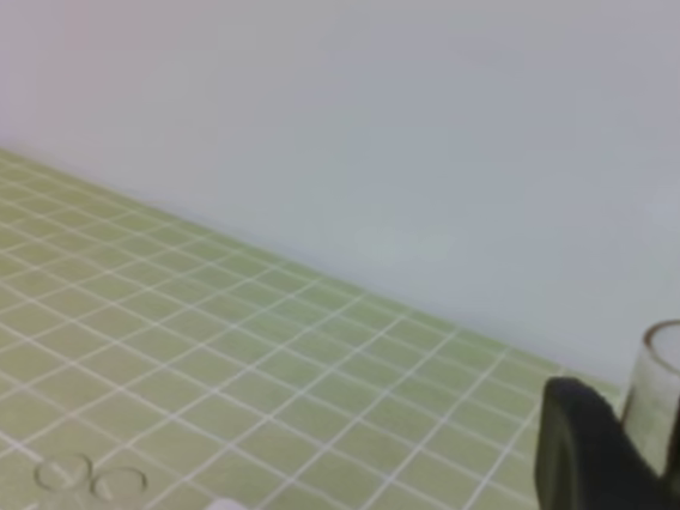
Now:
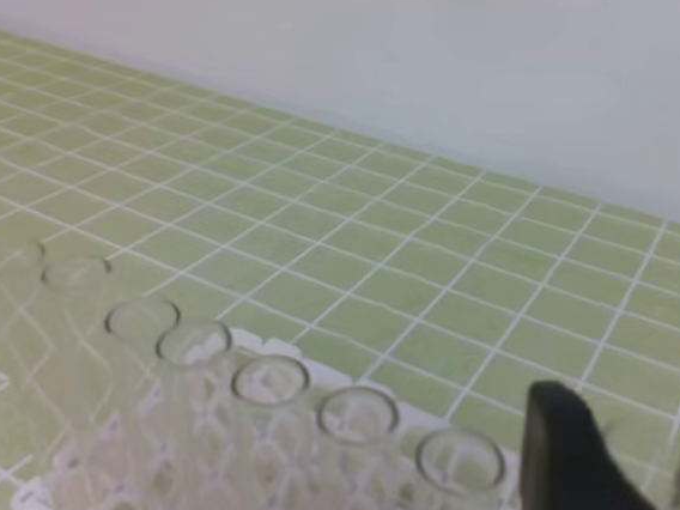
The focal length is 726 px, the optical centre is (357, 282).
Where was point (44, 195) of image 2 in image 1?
[48, 328]
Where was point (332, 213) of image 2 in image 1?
[315, 360]
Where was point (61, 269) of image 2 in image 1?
[60, 406]
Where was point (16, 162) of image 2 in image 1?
[22, 291]
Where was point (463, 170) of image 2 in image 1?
[437, 323]
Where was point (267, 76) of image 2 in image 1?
[262, 220]
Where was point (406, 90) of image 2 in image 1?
[389, 246]
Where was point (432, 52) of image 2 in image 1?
[414, 217]
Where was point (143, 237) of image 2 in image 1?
[138, 376]
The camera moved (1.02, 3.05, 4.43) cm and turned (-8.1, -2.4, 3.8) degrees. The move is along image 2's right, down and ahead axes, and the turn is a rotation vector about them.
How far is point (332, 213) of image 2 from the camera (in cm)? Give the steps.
In image 1: (315, 360)
Lens distortion: small
Corrected for the turn = (315, 360) rotated by (8.1, 2.4, -3.8) degrees = (347, 259)
Disparity in y = 259 - 213 = 46 px
Pixels from centre = 259 - 282 = -23 px
Depth = (focal length × move down - pixels from centre × move ahead) / disparity = (726 × 3.05 - (-23) × 4.43) / 46 = (2214.3 - (-101.89)) / 46 = 2316.19 / 46 = 50.4 cm
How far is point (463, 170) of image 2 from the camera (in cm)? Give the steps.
In image 1: (437, 323)
Lens distortion: small
Corrected for the turn = (437, 323) rotated by (8.1, 2.4, -3.8) degrees = (467, 214)
Disparity in y = 214 - 170 = 44 px
Pixels from centre = 214 - 282 = -68 px
Depth = (focal length × move down - pixels from centre × move ahead) / disparity = (726 × 3.05 - (-68) × 4.43) / 44 = (2214.3 - (-301.24)) / 44 = 2515.54 / 44 = 57.2 cm
